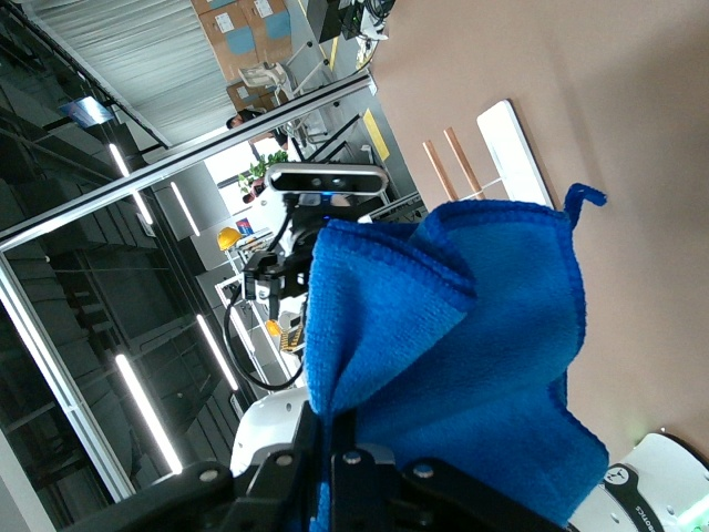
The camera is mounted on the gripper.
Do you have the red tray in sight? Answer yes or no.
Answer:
no
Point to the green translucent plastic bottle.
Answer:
not in the image
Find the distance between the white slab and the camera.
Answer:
75.0 centimeters
